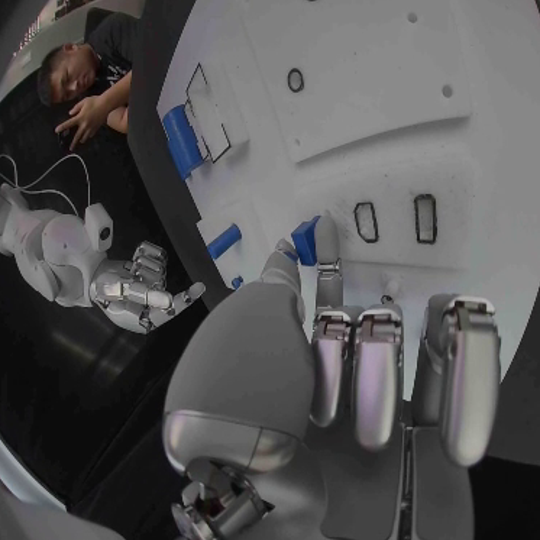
Seen from the camera, the surface at <445, 174> lies at a depth of 0.069 m.
The vector from the surface at <406, 272> to the surface at <248, 261> has a length of 0.177 m.
The z-distance from the camera to the surface at <422, 96> is 0.061 m.
Looking through the camera, the surface at <406, 272> is about 0.120 m away.
Looking through the camera, the surface at <248, 261> is about 0.245 m away.
